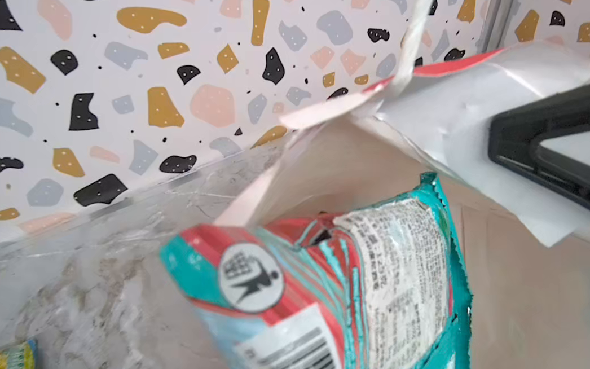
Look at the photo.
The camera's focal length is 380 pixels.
> Need the farther of the spot at pixel (235, 15) and the spot at pixel (560, 85) from the camera. Reply in plain English.
Of the spot at pixel (235, 15) and the spot at pixel (560, 85), the more remote from the camera is the spot at pixel (235, 15).
> How far back from the lens is the spot at pixel (303, 360)? Reply in plain English.
The distance between the lens and the spot at pixel (303, 360) is 2.5 in.
> When you look at this picture and think about how far things are from the camera, which would you say is nearer, the spot at pixel (455, 124) or the spot at pixel (152, 295)? Reply in plain English.
Checking the spot at pixel (455, 124) against the spot at pixel (152, 295), the one with less depth is the spot at pixel (455, 124).
> Checking: how far is the spot at pixel (82, 102) from my camera right now? Reply in plain English.
The spot at pixel (82, 102) lies at roughly 17.9 in from the camera.
> Can you tell how far the spot at pixel (566, 124) is from the camera? Reply in plain English.
From the viewpoint of this photo, the spot at pixel (566, 124) is 4.2 in away.
